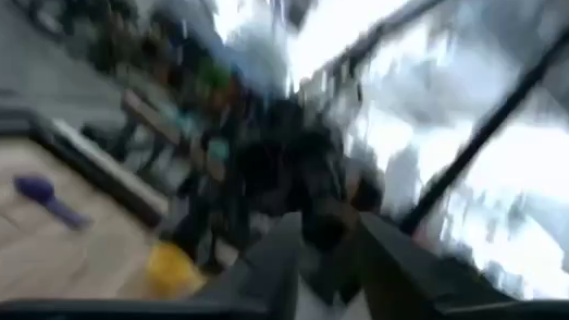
the spot at pixel column 275, row 262 further than 6 cm from cam
=> yes
Of the two, the spot at pixel column 305, row 13 and the spot at pixel column 46, row 132, which is closest to the camera?
=> the spot at pixel column 46, row 132
quick q: the spot at pixel column 430, row 97 farther from cam than the spot at pixel column 78, row 315?
=> yes
Estimate the distance that separates the spot at pixel column 223, row 97 and the spot at pixel column 78, row 315. Measure in centimetres. Round it.
=> ~253 cm
